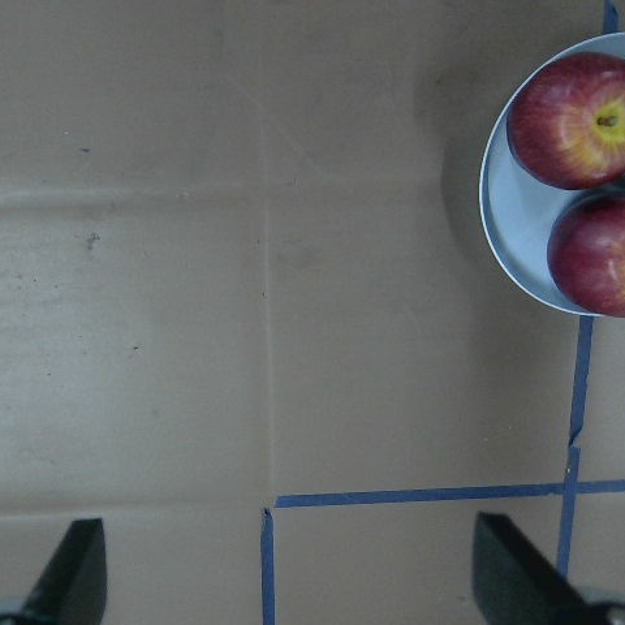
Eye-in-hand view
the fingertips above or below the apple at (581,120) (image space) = Below.
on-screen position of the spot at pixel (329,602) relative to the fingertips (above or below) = Below.
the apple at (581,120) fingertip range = 29.7 cm.
